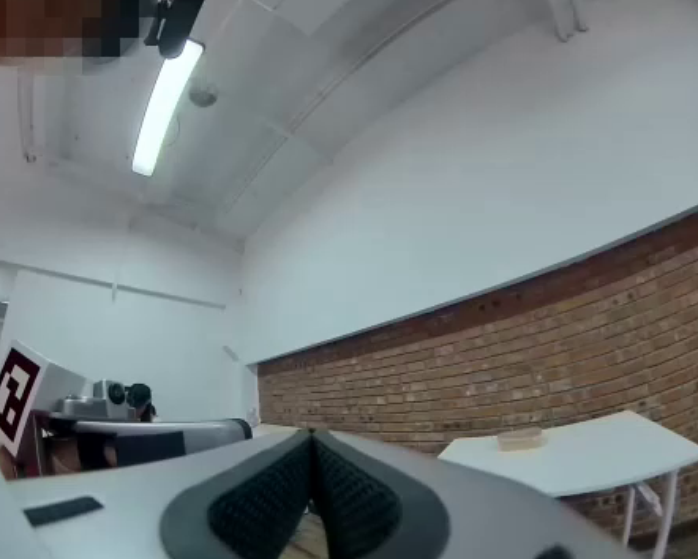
Where along the depth axis is the surface at [356, 297], counting from the camera?
167 centimeters.
Find the distance between the surface at [142, 229] and the surface at [202, 209].
77 centimeters.
ok so the surface at [202, 209] and the surface at [373, 256], which one is further away from the camera in this shot
The surface at [202, 209].
whether the surface at [142, 229] is farther from the viewer than the surface at [408, 122]
(yes/no)
Yes.
Which sits closer to the camera, the surface at [112, 183] or the surface at [357, 408], in this frame?
The surface at [357, 408].
